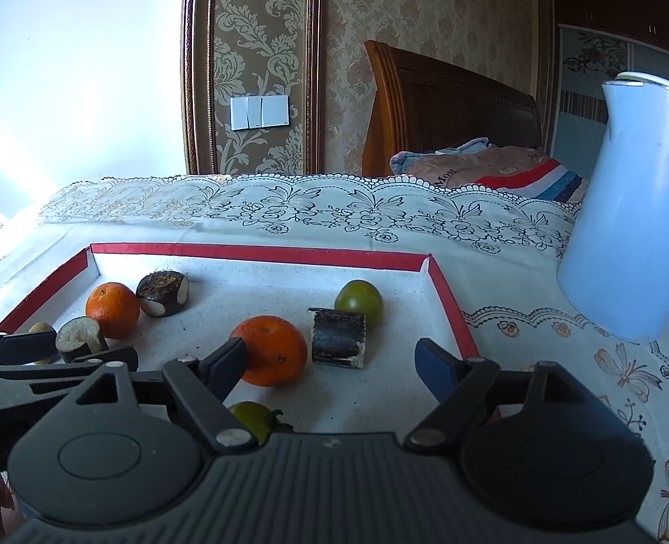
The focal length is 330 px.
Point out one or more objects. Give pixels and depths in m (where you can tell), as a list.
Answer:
- green fruit [358, 303]: 0.206 m
- white kettle [633, 212]

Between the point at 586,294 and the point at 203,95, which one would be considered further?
the point at 203,95

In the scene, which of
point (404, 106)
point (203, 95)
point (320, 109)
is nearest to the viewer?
point (203, 95)

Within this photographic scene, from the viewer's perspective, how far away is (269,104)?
0.809m

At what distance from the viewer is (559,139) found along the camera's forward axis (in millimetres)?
2564

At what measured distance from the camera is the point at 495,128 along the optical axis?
149.5cm

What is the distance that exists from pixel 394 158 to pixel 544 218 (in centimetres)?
66.5

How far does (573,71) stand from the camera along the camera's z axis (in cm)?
212.9

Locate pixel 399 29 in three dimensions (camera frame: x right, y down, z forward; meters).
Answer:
(0.253, -0.930, 1.003)

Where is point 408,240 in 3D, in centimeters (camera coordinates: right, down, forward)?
(7.9, -3.4, 34.9)

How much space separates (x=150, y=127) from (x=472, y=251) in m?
0.774

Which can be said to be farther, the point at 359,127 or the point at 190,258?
the point at 359,127

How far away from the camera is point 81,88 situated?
1.749 ft

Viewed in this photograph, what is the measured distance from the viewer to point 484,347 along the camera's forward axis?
211mm

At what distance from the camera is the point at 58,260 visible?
0.945ft

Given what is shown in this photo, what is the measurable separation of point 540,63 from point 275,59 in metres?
2.298

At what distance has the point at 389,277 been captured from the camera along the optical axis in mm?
257

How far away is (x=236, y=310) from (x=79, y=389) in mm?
175
